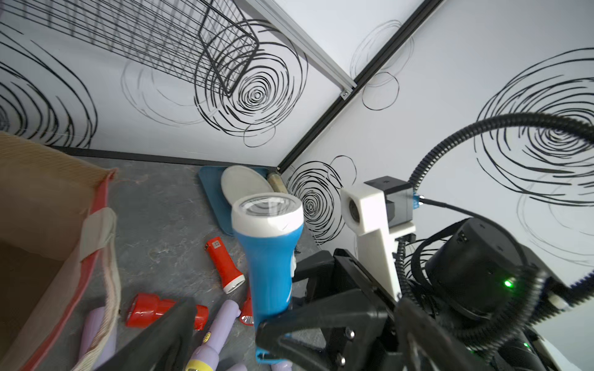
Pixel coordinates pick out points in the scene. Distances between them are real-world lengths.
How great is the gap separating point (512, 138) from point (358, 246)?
0.592 meters

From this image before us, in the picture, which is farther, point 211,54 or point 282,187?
point 282,187

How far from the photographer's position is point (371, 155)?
71.1 cm

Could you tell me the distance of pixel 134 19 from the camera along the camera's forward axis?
1.123 ft

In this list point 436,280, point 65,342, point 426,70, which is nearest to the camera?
point 436,280

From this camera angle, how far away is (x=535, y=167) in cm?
48.0

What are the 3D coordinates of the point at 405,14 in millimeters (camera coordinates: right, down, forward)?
(321, -471, 599)

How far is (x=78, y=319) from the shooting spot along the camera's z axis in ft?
0.984

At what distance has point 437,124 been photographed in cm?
59.5

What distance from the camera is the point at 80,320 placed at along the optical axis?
0.986ft

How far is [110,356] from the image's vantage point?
0.281m

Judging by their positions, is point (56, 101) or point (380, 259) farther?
point (56, 101)

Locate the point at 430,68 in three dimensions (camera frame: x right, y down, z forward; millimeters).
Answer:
(395, -324, 602)

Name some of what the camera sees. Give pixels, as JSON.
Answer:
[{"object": "brown tote bag", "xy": [42, 224]}]

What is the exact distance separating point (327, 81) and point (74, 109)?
2.022 ft

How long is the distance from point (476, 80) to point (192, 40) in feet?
2.258

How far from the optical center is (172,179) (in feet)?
1.737

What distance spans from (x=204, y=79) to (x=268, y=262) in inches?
19.07
